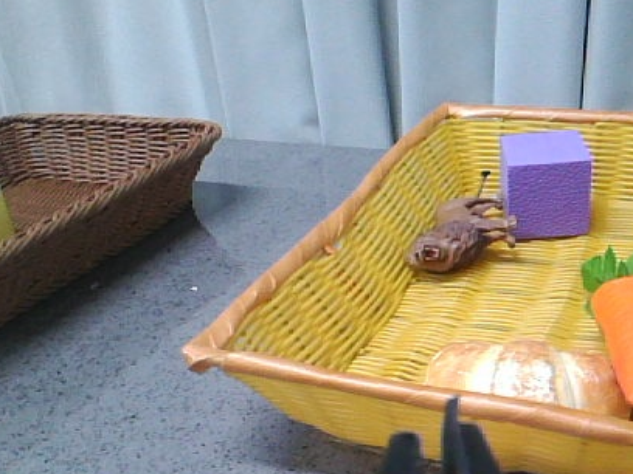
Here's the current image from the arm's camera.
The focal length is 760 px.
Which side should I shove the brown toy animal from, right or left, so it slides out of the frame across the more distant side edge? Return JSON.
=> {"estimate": "right"}
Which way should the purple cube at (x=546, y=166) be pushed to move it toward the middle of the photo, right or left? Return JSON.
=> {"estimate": "left"}
